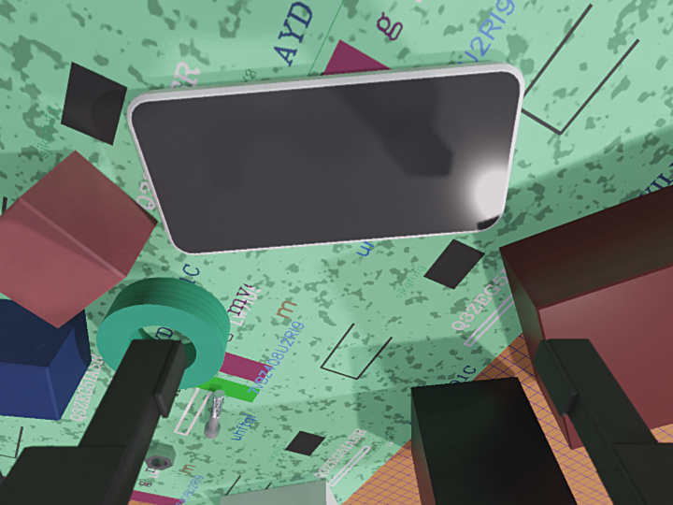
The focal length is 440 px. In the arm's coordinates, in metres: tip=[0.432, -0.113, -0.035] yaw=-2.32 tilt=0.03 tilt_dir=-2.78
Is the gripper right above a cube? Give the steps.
Cube: at (69, 240)
Going straight down, the gripper lands at: (349, 240)
Offset right in the image ~ -0.095 m
Offset up in the image ~ 0.023 m
Image right, in the arm's axes = (cos(yaw), sin(yaw)) = (cos(-2.32), sin(-2.32)) = (-0.681, -0.732)
Image up, in the arm's axes = (-sin(yaw), cos(yaw)) = (0.732, -0.681)
Move = offset right * image right + offset up * image up = -0.095 * (-0.681, -0.732) + 0.023 * (0.732, -0.681) = (0.082, 0.054) m
Target = tip + move = (0.432, -0.113) + (0.082, 0.054) = (0.514, -0.059) m
Distance to move = sqrt(0.082**2 + 0.054**2) = 0.098 m
Lined up (within 0.02 m)? 0.098 >= 0.02, so no
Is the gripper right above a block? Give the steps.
Block: at (482, 446)
Going straight down, the gripper lands at: (349, 240)
Offset right in the image ~ 0.068 m
Offset up in the image ~ -0.104 m
Image right, in the arm's axes = (cos(yaw), sin(yaw)) = (cos(-2.32), sin(-2.32)) = (-0.681, -0.732)
Image up, in the arm's axes = (-sin(yaw), cos(yaw)) = (0.732, -0.681)
Move = offset right * image right + offset up * image up = 0.068 * (-0.681, -0.732) + (-0.104) * (0.732, -0.681) = (-0.122, 0.021) m
Target = tip + move = (0.432, -0.113) + (-0.122, 0.021) = (0.310, -0.092) m
Distance to move = sqrt((-0.122)**2 + 0.021**2) = 0.124 m
Lined up (within 0.02 m)? 0.124 >= 0.02, so no
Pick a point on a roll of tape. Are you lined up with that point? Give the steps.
Roll of tape: at (171, 311)
Going straight down, the gripper lands at: (349, 240)
Offset right in the image ~ -0.077 m
Offset up in the image ~ -0.028 m
Image right, in the arm's axes = (cos(yaw), sin(yaw)) = (cos(-2.32), sin(-2.32)) = (-0.681, -0.732)
Image up, in the arm's axes = (-sin(yaw), cos(yaw)) = (0.732, -0.681)
Move = offset right * image right + offset up * image up = -0.077 * (-0.681, -0.732) + (-0.028) * (0.732, -0.681) = (0.032, 0.075) m
Target = tip + move = (0.432, -0.113) + (0.032, 0.075) = (0.464, -0.038) m
Distance to move = sqrt(0.032**2 + 0.075**2) = 0.082 m
Lined up (within 0.02 m)? 0.082 >= 0.02, so no
